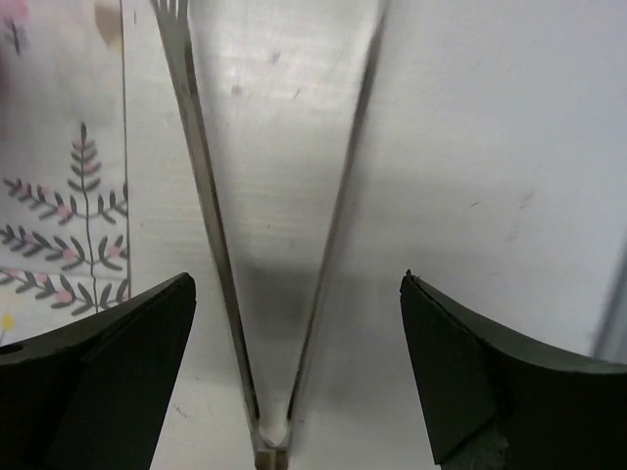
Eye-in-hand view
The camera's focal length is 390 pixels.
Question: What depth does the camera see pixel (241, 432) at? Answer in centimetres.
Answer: 21.5 cm, roughly.

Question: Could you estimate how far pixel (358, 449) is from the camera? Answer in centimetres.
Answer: Maybe 21.8 cm.

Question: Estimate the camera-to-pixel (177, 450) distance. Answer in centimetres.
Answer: Approximately 21.9 cm.

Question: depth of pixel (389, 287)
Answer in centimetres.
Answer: About 19.1 cm.

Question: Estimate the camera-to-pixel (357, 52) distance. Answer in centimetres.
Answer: Roughly 16.3 cm.

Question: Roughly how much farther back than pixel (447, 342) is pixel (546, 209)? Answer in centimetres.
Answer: Pixel (546, 209) is farther by 8.0 cm.

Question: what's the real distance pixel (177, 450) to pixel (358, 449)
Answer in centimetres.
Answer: The distance is about 10.4 cm.

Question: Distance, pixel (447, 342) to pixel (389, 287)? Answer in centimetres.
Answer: About 9.2 cm.

